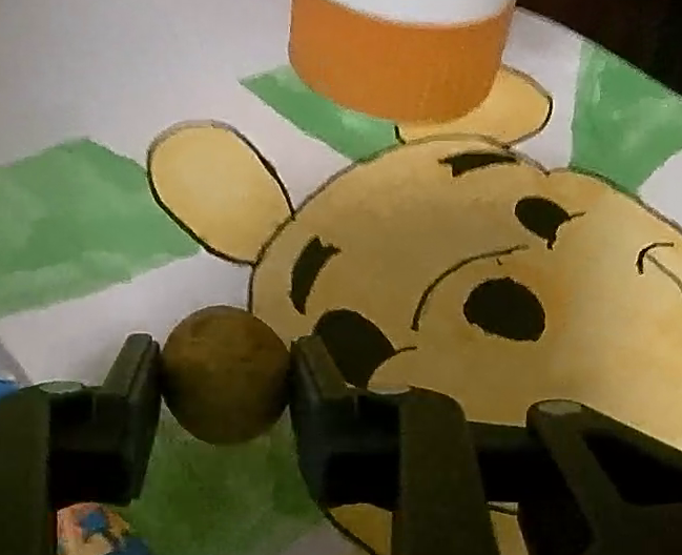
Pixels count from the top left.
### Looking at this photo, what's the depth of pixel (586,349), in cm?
21.1 centimeters

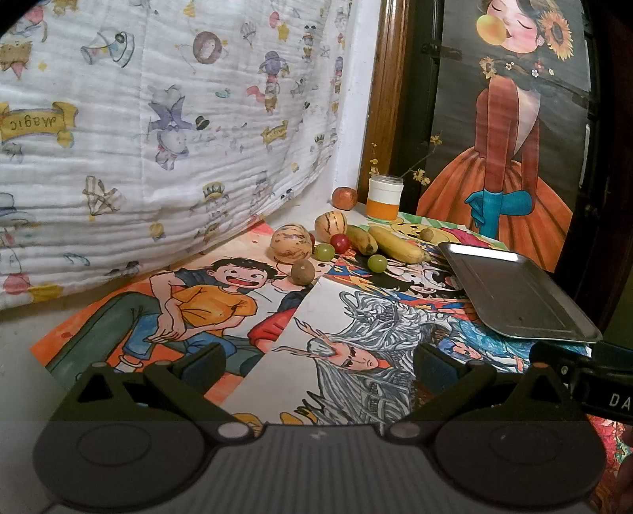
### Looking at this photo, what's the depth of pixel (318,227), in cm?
45.8 centimeters

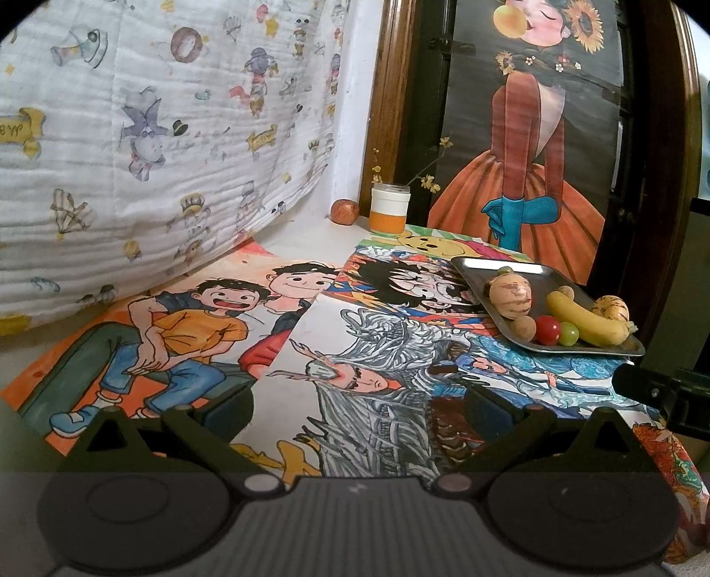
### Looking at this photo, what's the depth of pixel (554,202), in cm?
86.2 centimeters

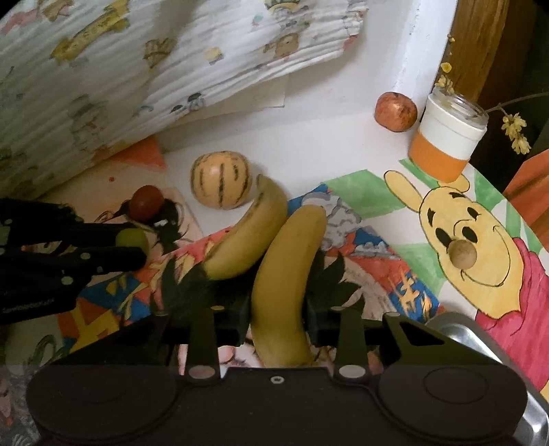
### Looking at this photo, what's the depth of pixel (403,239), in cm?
21.7 centimeters

